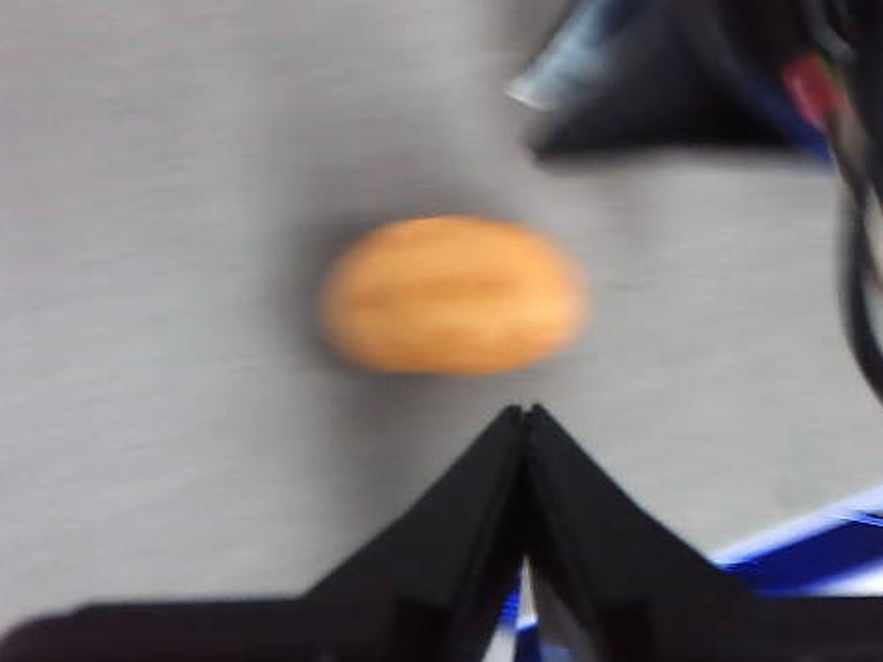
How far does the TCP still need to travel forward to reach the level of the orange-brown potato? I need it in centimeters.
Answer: 17.3
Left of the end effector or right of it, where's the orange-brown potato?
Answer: left
